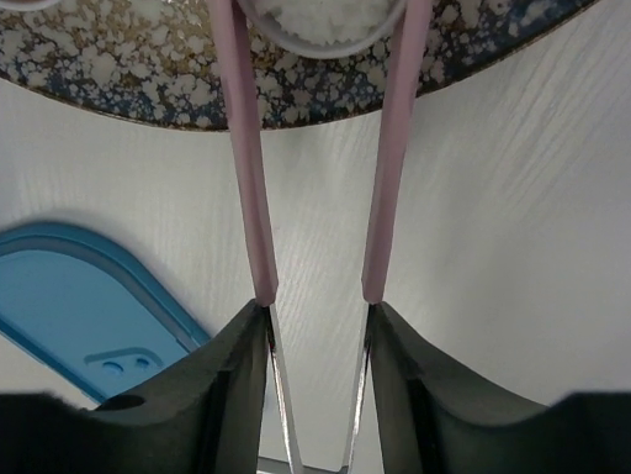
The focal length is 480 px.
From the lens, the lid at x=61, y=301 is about 24 centimetres away.
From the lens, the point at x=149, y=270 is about 23 centimetres away.
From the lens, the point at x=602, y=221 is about 18 centimetres away.
